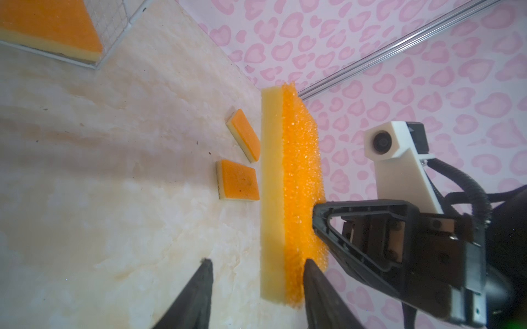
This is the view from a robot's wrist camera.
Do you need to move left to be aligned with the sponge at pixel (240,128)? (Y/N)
Y
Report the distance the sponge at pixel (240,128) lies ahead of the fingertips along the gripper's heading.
36.3 centimetres
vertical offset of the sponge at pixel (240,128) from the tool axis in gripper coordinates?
down by 3.6 centimetres
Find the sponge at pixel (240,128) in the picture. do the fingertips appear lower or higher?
lower
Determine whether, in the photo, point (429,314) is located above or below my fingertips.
below
